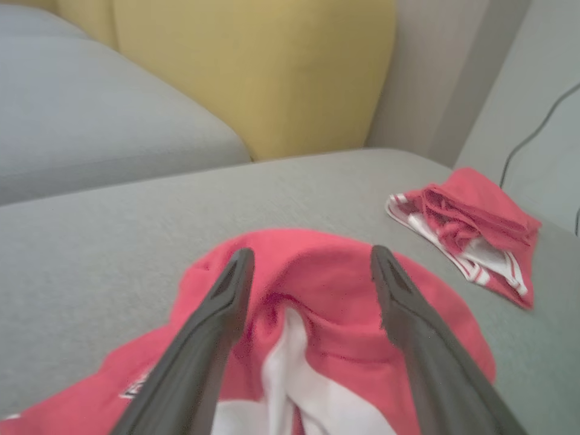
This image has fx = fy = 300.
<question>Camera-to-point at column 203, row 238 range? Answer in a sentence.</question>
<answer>The distance from the camera to the point at column 203, row 238 comes out to 27.0 cm.</answer>
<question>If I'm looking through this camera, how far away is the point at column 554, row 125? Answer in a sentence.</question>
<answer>The estimated depth of the point at column 554, row 125 from the camera is 67.1 cm.</answer>
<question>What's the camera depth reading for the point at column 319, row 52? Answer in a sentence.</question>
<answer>From the viewpoint of this photo, the point at column 319, row 52 is 55.4 cm away.</answer>
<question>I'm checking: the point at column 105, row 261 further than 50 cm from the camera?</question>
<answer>No.</answer>
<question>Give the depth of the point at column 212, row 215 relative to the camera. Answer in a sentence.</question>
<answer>The distance from the camera to the point at column 212, row 215 is 30.4 cm.</answer>
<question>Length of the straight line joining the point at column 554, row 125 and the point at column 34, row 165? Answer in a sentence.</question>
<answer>The point at column 554, row 125 and the point at column 34, row 165 are 104.5 cm apart.</answer>
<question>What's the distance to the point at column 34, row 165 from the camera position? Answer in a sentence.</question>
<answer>Along the camera's viewing axis, the point at column 34, row 165 is 42.0 cm out.</answer>
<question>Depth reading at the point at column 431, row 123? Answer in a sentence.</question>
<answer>The distance between the lens and the point at column 431, row 123 is 68.7 cm.</answer>
